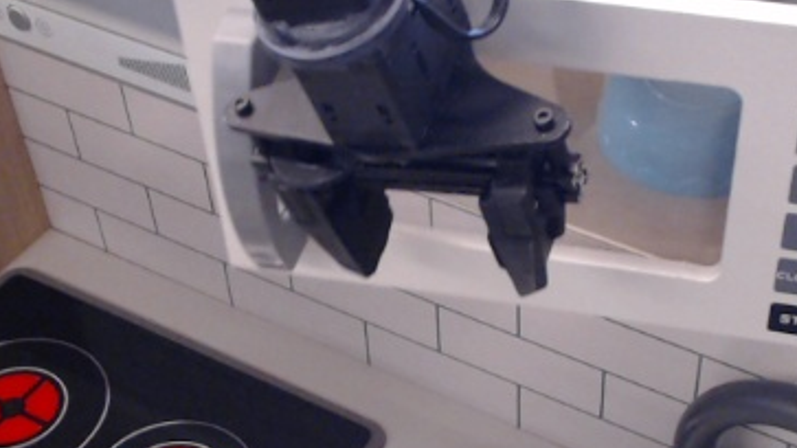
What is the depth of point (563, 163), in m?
0.36
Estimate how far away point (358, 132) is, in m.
0.36
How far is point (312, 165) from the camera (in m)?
0.39
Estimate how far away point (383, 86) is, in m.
0.34
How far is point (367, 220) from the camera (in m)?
0.42
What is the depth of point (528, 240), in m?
0.37
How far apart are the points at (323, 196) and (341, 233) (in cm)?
1.6
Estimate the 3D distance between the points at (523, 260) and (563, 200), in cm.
2.4
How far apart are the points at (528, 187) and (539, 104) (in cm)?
2.3
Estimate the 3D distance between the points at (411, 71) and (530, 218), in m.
0.05
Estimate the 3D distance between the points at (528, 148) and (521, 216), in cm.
1.8
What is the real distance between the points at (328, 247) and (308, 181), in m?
0.03
